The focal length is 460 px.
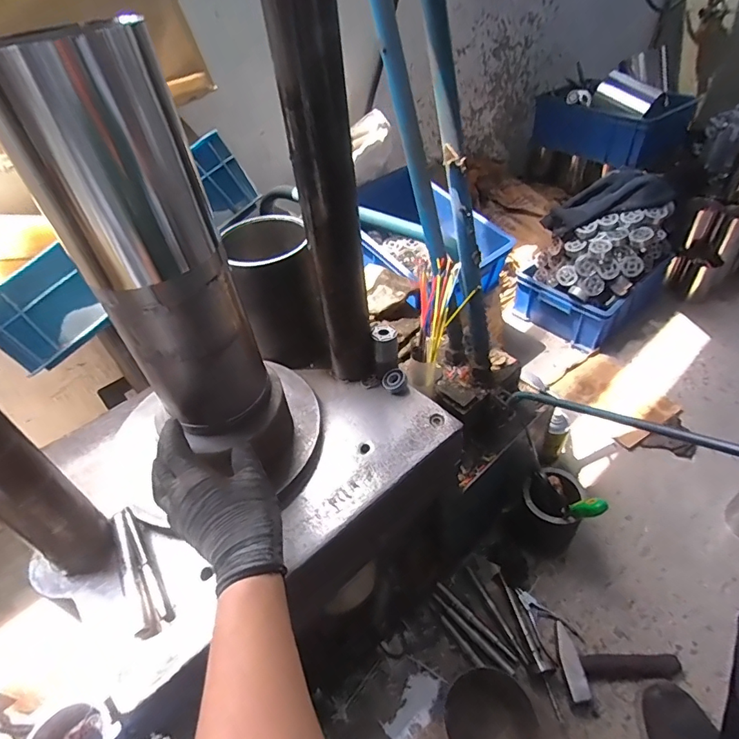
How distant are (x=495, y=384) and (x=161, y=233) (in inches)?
21.92

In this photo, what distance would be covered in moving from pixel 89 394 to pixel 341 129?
2.842 feet

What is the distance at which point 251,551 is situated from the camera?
391mm

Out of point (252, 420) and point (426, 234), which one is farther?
point (426, 234)

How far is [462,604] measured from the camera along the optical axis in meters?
0.829

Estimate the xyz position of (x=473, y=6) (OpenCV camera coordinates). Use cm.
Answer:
(28.5, -99.4, 126.3)

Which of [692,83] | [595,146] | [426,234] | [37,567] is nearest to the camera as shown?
[37,567]

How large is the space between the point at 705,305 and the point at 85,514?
5.345ft

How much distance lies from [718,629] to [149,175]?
1.064 m

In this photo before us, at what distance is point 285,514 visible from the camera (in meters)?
0.525

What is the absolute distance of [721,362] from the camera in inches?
47.72

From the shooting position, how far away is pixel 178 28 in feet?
2.116

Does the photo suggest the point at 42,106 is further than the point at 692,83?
No

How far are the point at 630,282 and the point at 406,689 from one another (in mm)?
1044

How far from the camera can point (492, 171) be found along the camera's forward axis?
1571 millimetres

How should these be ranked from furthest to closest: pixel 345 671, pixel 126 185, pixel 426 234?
1. pixel 345 671
2. pixel 426 234
3. pixel 126 185

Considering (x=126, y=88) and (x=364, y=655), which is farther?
(x=364, y=655)

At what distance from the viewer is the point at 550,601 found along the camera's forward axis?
83.5cm

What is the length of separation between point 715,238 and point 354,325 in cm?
129.4

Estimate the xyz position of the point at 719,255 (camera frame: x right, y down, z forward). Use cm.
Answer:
(102.1, -33.2, 134.2)

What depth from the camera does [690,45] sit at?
1.980 meters

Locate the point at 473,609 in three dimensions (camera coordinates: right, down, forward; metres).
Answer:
(0.190, 0.438, 0.834)

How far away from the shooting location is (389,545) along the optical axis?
0.794 m
